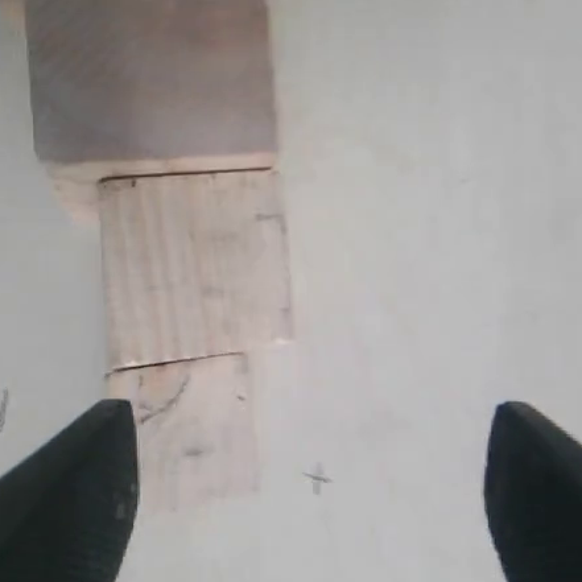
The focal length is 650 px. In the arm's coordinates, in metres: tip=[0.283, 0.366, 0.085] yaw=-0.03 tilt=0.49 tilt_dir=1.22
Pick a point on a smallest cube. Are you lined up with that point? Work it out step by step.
Smallest cube: at (197, 429)
Where the gripper would land: (252, 392)
Offset right in the image ~ -0.019 m
Offset up in the image ~ -0.006 m
Image right, in the arm's axes = (cos(yaw), sin(yaw)) = (cos(-0.03), sin(-0.03)) = (1.000, -0.030)
Image up, in the arm's axes = (-sin(yaw), cos(yaw)) = (0.030, 1.000)
Move = offset right * image right + offset up * image up = -0.019 * (1.000, -0.030) + (-0.006) * (0.030, 1.000) = (-0.019, -0.005) m
Target = tip + move = (0.283, 0.366) + (-0.019, -0.005) = (0.264, 0.361) m
Distance to move = sqrt((-0.019)**2 + (-0.005)**2) = 0.01965 m
Lined up (within 0.02 m)? 0.01965 < 0.02, so yes
